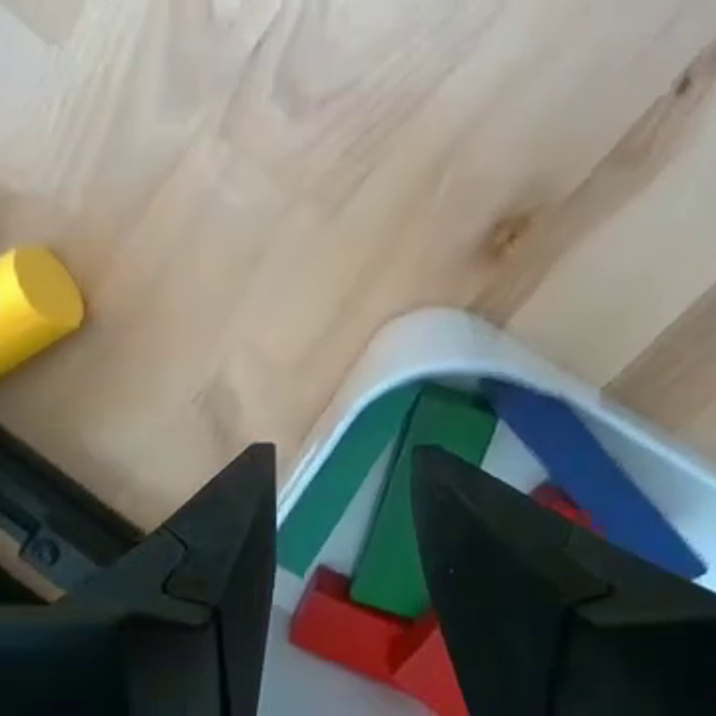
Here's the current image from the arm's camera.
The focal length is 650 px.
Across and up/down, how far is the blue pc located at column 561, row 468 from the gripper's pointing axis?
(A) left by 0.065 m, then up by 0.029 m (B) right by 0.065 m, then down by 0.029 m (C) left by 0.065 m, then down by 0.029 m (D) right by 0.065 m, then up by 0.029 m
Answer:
(B)
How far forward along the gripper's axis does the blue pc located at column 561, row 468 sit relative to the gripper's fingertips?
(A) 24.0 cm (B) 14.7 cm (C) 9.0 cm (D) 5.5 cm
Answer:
(D)
